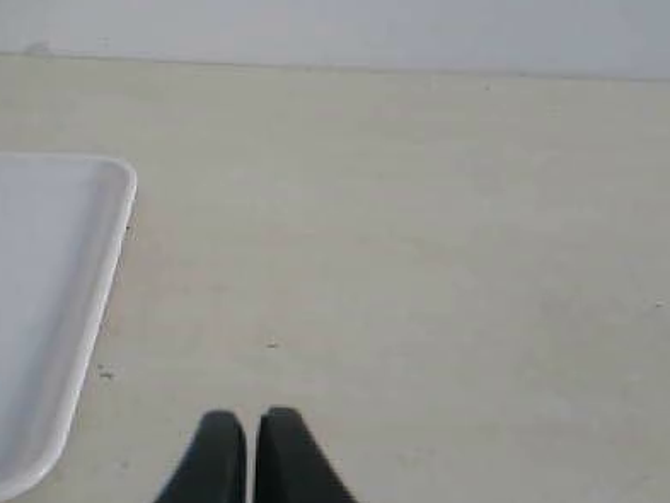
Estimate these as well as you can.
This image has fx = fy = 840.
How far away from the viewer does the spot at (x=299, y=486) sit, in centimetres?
9.3 centimetres
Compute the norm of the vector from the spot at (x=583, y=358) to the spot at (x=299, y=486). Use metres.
0.333 metres
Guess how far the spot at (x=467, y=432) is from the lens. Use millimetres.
360 millimetres
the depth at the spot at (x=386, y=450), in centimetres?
34.7 centimetres
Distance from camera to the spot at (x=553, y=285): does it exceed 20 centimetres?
yes
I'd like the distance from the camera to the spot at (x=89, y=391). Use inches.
14.2 inches
